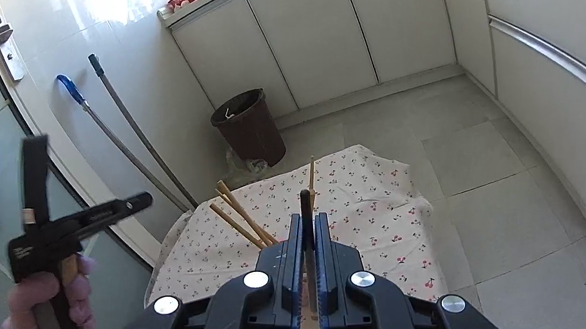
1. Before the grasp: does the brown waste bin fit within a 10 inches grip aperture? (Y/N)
Y
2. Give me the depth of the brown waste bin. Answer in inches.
44.5 inches
